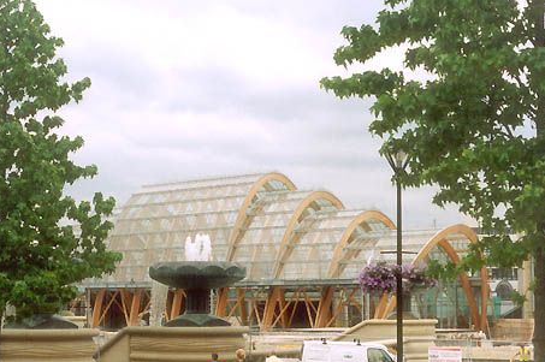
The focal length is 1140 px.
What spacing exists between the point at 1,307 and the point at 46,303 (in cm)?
82

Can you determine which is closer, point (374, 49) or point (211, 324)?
point (374, 49)

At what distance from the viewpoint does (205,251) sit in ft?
145

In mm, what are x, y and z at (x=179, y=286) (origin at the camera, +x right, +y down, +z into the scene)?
(-2410, 2755, 29508)

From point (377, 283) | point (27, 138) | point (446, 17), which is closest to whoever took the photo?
point (446, 17)

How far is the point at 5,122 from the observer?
807 inches

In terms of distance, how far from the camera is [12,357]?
2508 centimetres

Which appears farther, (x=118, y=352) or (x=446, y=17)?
(x=118, y=352)

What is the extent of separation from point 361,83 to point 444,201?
2226 millimetres

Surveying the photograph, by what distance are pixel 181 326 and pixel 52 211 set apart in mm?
8736

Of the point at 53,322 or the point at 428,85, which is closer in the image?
the point at 428,85

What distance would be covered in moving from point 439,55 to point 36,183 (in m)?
7.91

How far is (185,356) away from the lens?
91.1 feet

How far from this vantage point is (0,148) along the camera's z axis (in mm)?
19904

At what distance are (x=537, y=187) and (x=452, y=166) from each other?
152 cm

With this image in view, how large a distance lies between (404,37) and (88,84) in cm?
709

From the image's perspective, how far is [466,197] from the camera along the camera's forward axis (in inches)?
676

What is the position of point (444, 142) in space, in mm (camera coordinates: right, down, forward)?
(2554, -572, 16953)

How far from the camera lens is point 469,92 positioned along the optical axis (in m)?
16.4

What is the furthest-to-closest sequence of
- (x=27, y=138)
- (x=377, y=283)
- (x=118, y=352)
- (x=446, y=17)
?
(x=118, y=352), (x=377, y=283), (x=27, y=138), (x=446, y=17)

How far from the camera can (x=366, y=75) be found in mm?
17797

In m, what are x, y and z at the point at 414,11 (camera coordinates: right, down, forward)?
(2.07, -2.48, 16.66)

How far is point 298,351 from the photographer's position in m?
34.8
